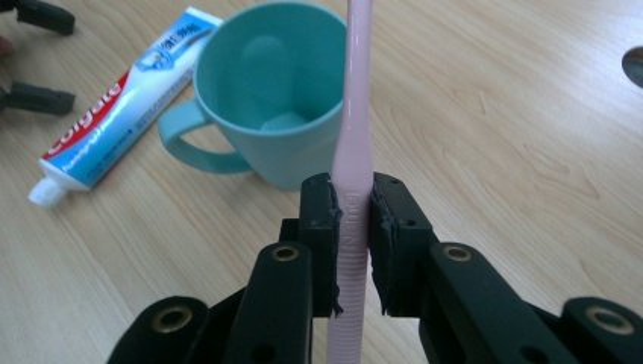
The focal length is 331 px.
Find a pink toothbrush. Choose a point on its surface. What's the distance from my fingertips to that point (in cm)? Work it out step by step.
Where the fingertips would meet: at (346, 200), depth ≈ 11.2 cm
Pink toothbrush: at (352, 152), depth ≈ 8.8 cm
Forward = object depth - fingertip depth = 8.8 - 11.2 = -2.4 cm
Right of the fingertips ≈ 0.0 cm
Down from the fingertips ≈ -1.4 cm
Total distance = √(forward² + right² + down²) = √((-2.4)² + 0.0² + (-1.4)²) = 2.8 cm
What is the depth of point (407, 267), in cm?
7.6
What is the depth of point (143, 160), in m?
0.268
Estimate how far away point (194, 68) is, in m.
0.172
